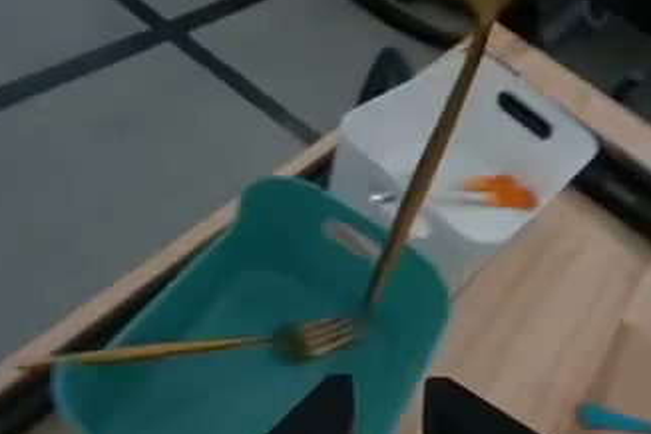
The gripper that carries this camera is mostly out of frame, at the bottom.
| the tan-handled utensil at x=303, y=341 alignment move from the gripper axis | 1.4 in left, 4.3 in down |
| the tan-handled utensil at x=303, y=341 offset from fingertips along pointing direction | 11.1 in |
